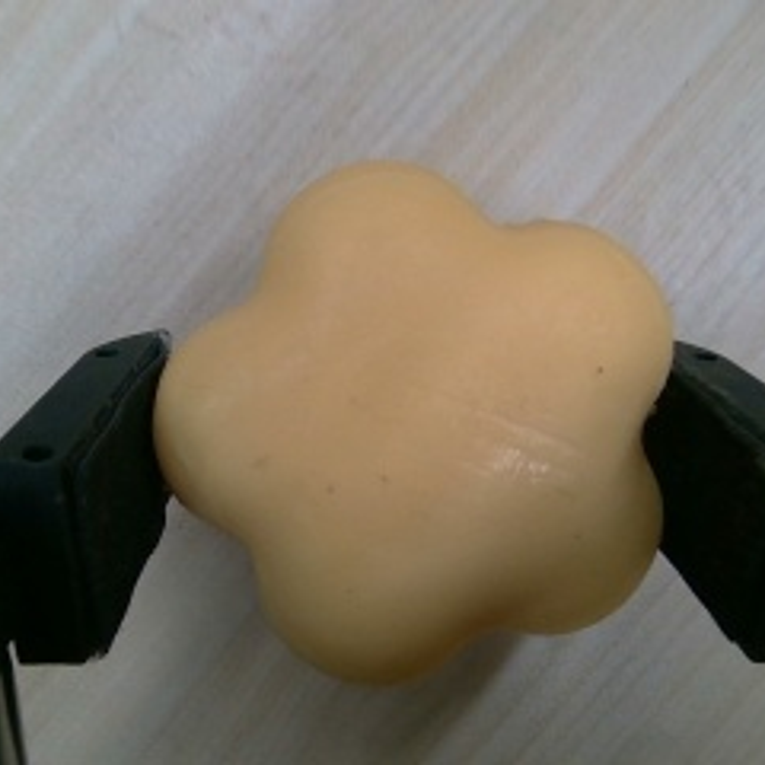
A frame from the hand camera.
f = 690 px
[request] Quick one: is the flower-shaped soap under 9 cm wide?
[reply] yes
